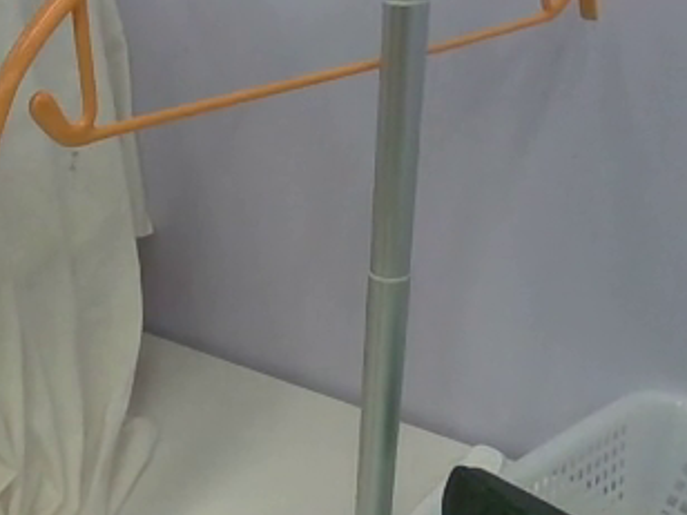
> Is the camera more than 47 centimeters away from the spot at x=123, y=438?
Yes
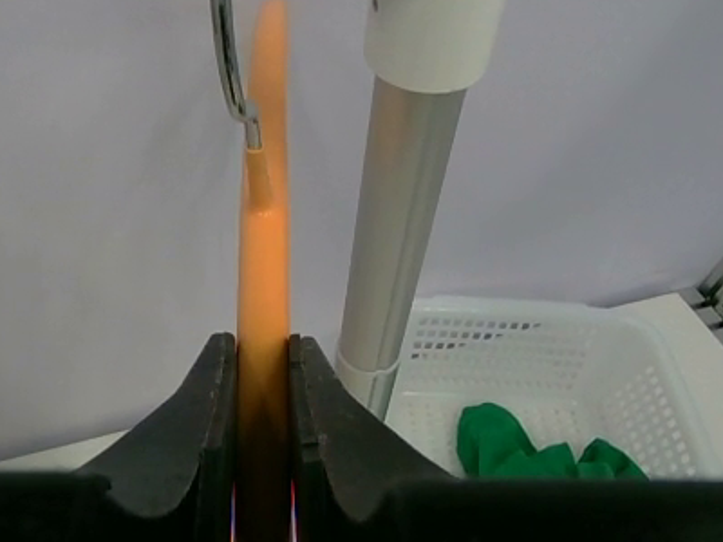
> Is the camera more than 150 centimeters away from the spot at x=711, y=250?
No
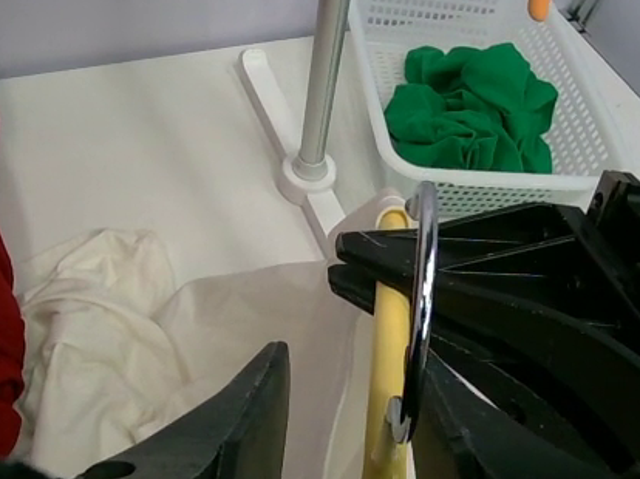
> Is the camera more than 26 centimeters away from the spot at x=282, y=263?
Yes
